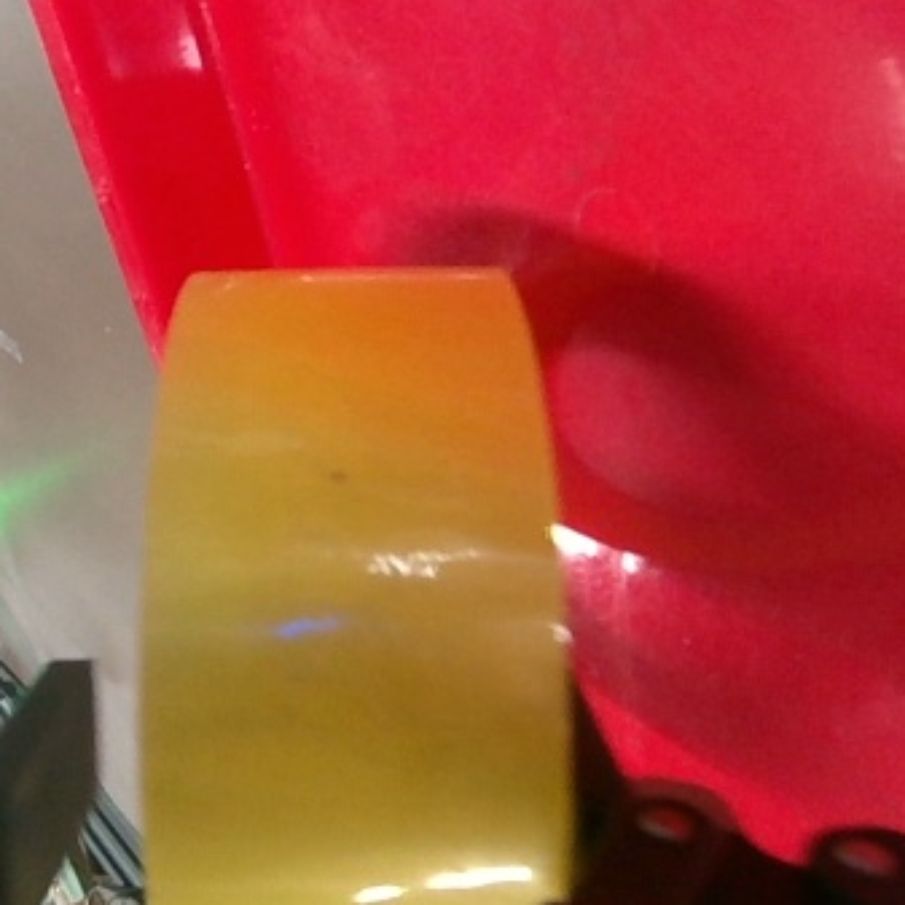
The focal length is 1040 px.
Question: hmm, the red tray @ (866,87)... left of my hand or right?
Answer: right

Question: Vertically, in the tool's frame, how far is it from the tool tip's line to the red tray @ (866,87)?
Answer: up 9.3 cm

